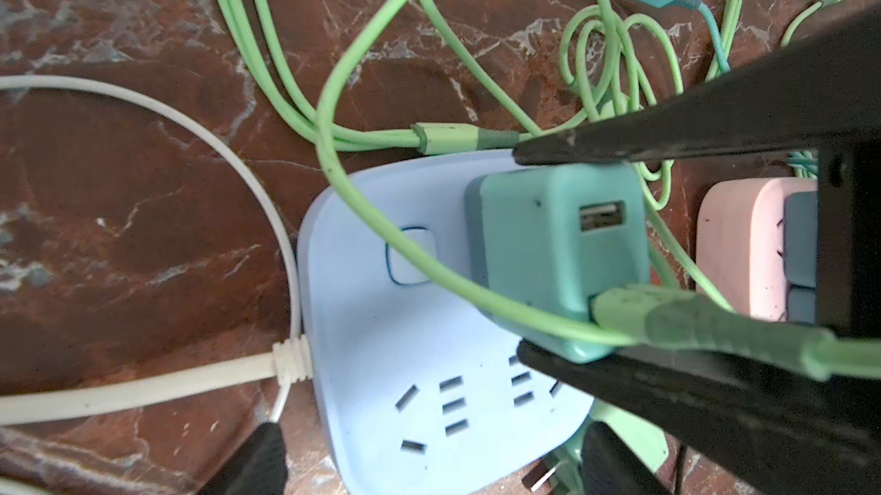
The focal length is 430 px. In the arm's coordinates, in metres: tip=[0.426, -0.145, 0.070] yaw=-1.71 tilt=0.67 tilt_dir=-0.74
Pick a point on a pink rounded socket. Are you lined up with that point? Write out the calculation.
Pink rounded socket: at (743, 249)
Where the gripper would land, going straight down: (389, 404)
Error right in the image ~ 0.173 m
Error up in the image ~ 0.039 m
Image right, in the arm's axes = (cos(yaw), sin(yaw)) = (cos(-1.71), sin(-1.71)) = (-0.139, -0.990)
Image up, in the arm's axes = (-sin(yaw), cos(yaw)) = (0.990, -0.139)
Move = error right * image right + error up * image up = 0.173 * (-0.139, -0.990) + 0.039 * (0.990, -0.139) = (0.015, -0.177) m
Goal = tip + move = (0.426, -0.145) + (0.015, -0.177) = (0.441, -0.322) m
Distance to move = sqrt(0.015**2 + (-0.177)**2) = 0.178 m
Lined up (within 0.02 m)? 0.178 >= 0.02, so no
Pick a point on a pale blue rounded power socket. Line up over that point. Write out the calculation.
Pale blue rounded power socket: at (355, 325)
Where the gripper would land, going straight down: (389, 404)
Error right in the image ~ -0.010 m
Error up in the image ~ 0.022 m
Image right, in the arm's axes = (cos(yaw), sin(yaw)) = (cos(-1.71), sin(-1.71)) = (-0.139, -0.990)
Image up, in the arm's axes = (-sin(yaw), cos(yaw)) = (0.990, -0.139)
Move = error right * image right + error up * image up = -0.010 * (-0.139, -0.990) + 0.022 * (0.990, -0.139) = (0.023, 0.007) m
Goal = tip + move = (0.426, -0.145) + (0.023, 0.007) = (0.449, -0.138) m
Distance to move = sqrt(0.023**2 + 0.007**2) = 0.024 m
Lined up before the move (within 0.02 m)? 0.024 >= 0.02, so no
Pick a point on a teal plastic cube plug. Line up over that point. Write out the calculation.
Teal plastic cube plug: at (545, 249)
Where the gripper would land, going straight down: (389, 404)
Error right in the image ~ 0.020 m
Error up in the image ~ 0.042 m
Image right, in the arm's axes = (cos(yaw), sin(yaw)) = (cos(-1.71), sin(-1.71)) = (-0.139, -0.990)
Image up, in the arm's axes = (-sin(yaw), cos(yaw)) = (0.990, -0.139)
Move = error right * image right + error up * image up = 0.020 * (-0.139, -0.990) + 0.042 * (0.990, -0.139) = (0.039, -0.026) m
Goal = tip + move = (0.426, -0.145) + (0.039, -0.026) = (0.465, -0.171) m
Distance to move = sqrt(0.039**2 + (-0.026)**2) = 0.047 m
Lined up before the move (within 0.02 m)? 0.047 >= 0.02, so no
